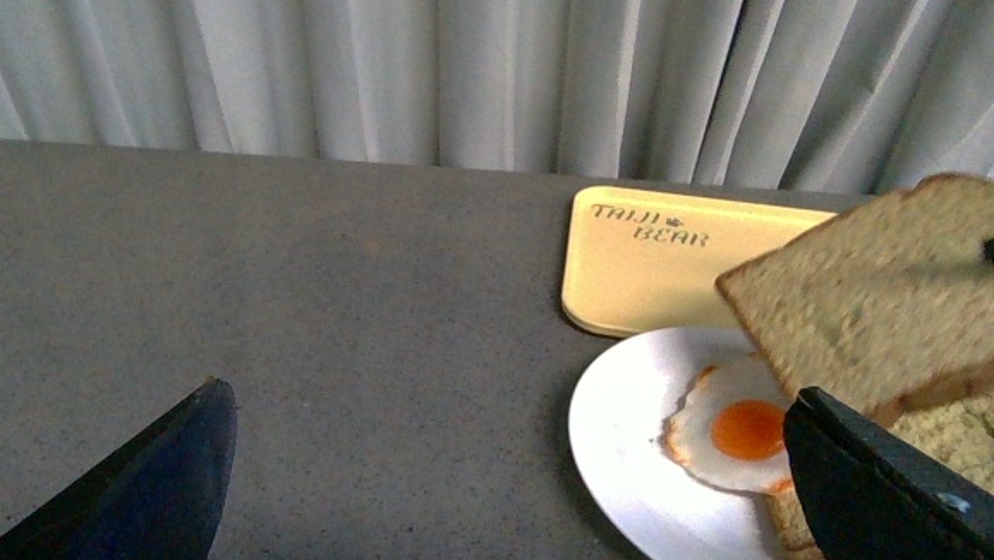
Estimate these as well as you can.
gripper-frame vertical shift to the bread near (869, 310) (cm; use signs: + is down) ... 12
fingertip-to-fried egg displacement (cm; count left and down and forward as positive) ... [-15, 21, 21]
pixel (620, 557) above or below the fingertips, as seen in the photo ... below
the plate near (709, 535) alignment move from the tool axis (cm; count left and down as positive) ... [-13, 23]
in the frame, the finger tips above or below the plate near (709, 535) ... above
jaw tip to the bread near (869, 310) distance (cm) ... 31
